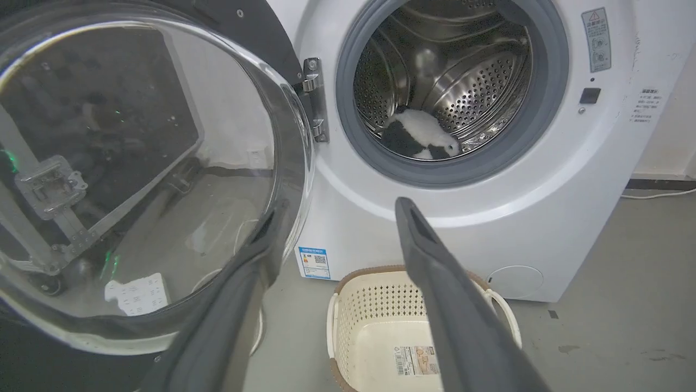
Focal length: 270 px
At what distance from the camera does the point at (557, 221) appear, in mm? Answer in JSON. Answer: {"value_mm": 467}
In terms of depth, which comes first from the camera: the point at (575, 350) or the point at (621, 120)? Answer in JSON. Answer: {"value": "point at (621, 120)"}
Which is closer: the point at (240, 38), the point at (555, 252)? Answer in JSON. Answer: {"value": "point at (240, 38)"}
Estimate the camera's range to the point at (571, 312). Give it in mm. Answer in JSON. Answer: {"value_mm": 590}
Taking 440 millimetres as the threshold, is the point at (525, 298) beyond it from the camera? Answer in JSON. Answer: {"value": true}
Compute the norm of the vector from the point at (240, 38) to the point at (621, 120). Give it in mm. Answer in JSON. Answer: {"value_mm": 518}
Estimate the true distance between the point at (557, 221) and the point at (525, 298). Give it in mm. Answer in JSON. Answer: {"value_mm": 229}
Using depth, how far is the point at (571, 312) from the point at (555, 252), in mm? Answer in JSON. Answer: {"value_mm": 214}
